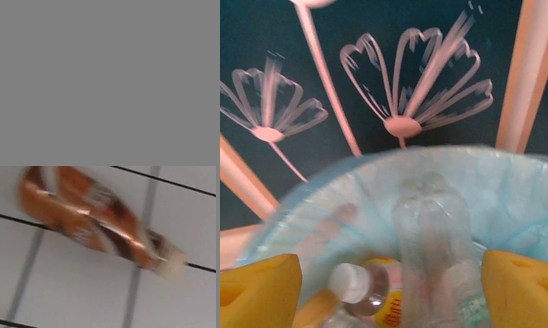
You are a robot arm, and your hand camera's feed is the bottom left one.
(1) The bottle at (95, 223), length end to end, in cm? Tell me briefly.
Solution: 16.2 centimeters or so.
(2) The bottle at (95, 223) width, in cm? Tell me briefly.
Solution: Approximately 5.3 centimeters.
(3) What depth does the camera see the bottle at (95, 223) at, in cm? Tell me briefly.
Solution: Somewhere near 31.8 centimeters.
